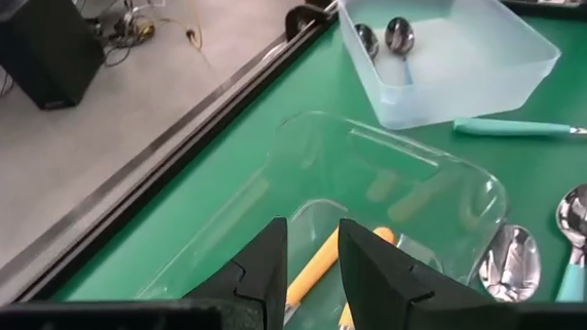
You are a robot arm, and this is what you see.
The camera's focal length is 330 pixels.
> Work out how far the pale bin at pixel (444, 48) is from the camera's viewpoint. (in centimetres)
48.6 centimetres.
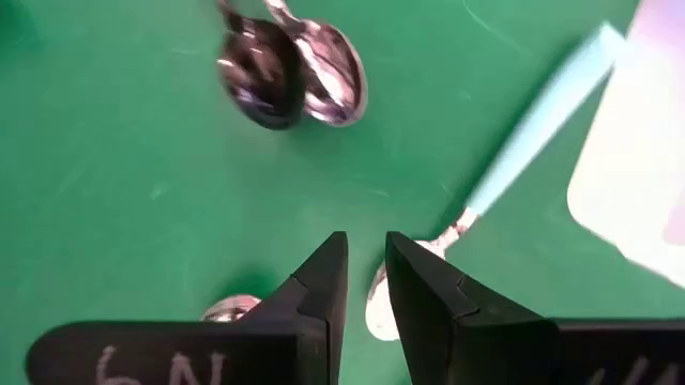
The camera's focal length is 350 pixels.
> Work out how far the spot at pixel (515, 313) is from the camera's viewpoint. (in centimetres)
6.1 centimetres.
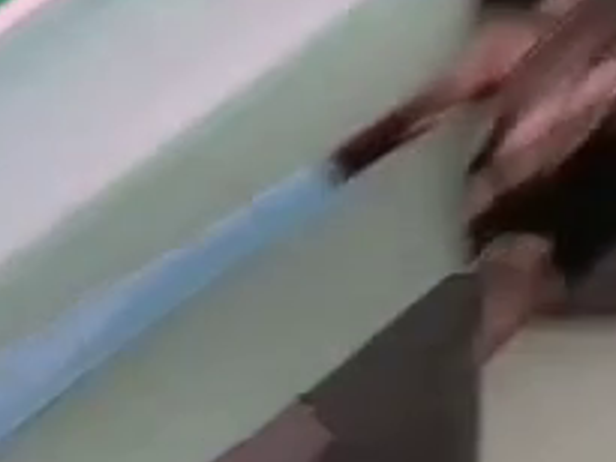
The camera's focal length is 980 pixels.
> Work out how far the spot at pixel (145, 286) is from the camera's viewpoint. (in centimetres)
15.0 centimetres.
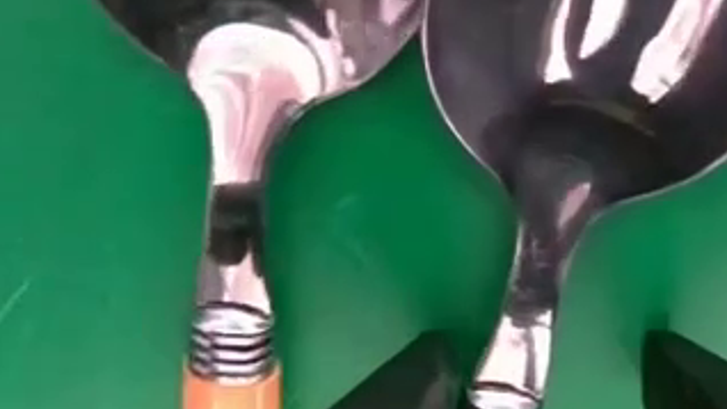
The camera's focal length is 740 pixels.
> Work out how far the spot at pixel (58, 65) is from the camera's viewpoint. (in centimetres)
10.0 centimetres.
